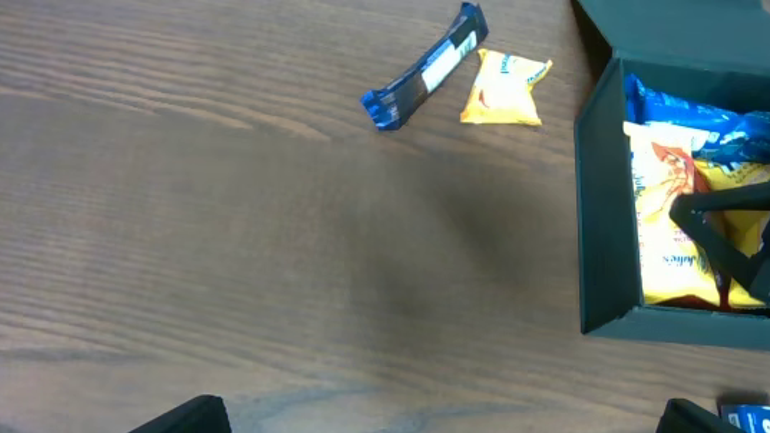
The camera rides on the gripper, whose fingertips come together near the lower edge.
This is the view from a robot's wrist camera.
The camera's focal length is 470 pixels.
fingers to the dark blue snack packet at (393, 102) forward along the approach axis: 30.1cm
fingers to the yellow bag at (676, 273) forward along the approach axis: 17.5cm
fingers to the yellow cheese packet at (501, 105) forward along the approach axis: 31.0cm
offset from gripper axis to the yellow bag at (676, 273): right 14.2cm, down 5.8cm
